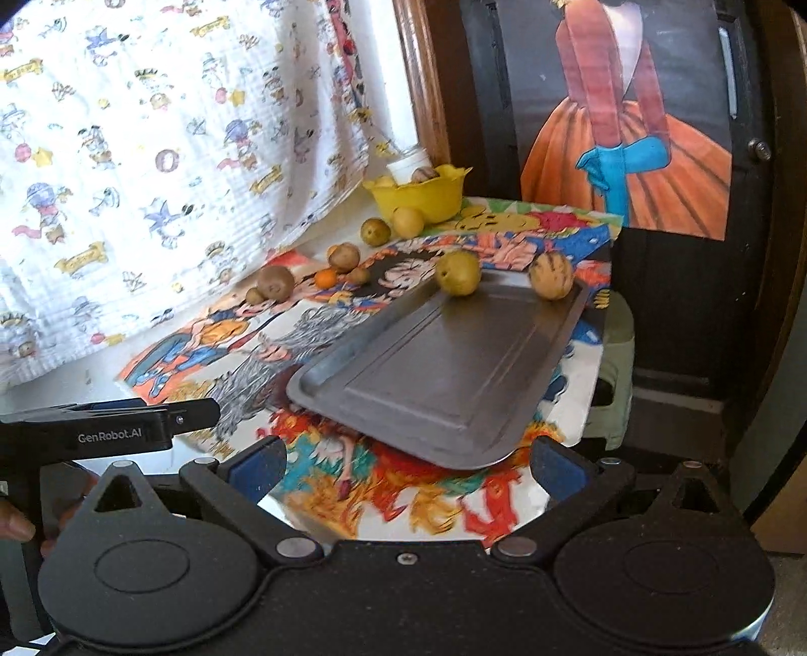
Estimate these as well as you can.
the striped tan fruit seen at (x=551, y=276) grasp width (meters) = 0.05
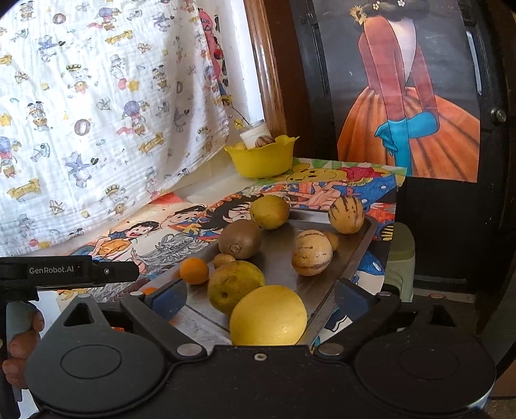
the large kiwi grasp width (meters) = 0.05
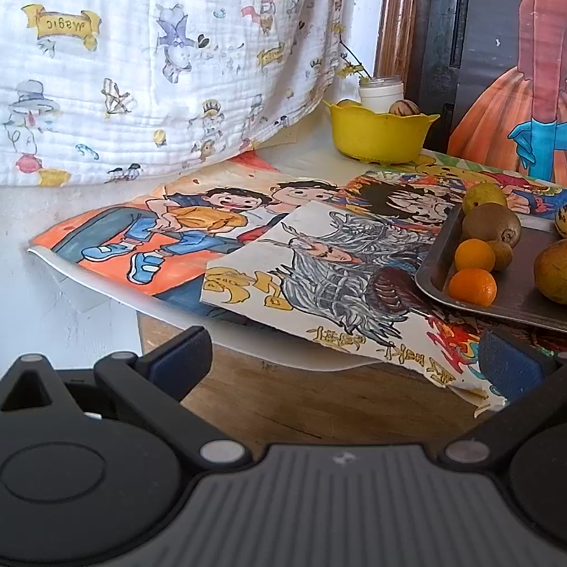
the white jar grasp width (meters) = 0.08
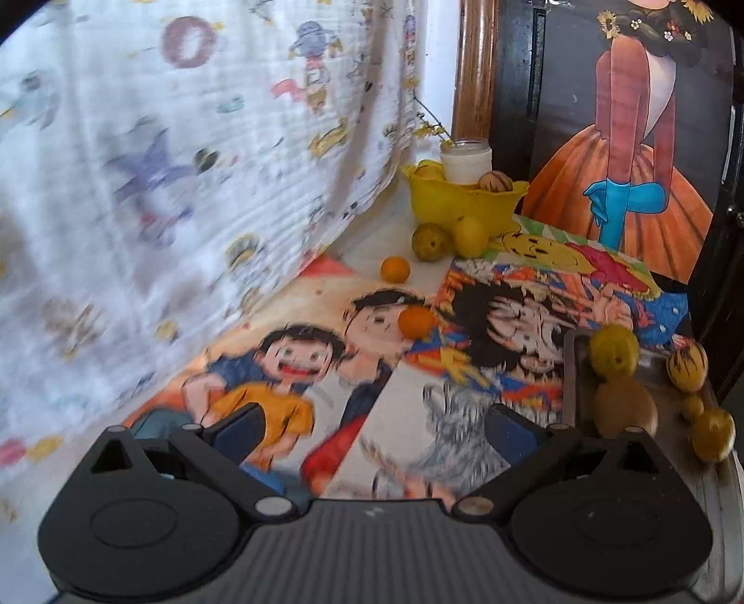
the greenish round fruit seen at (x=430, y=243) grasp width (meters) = 0.05
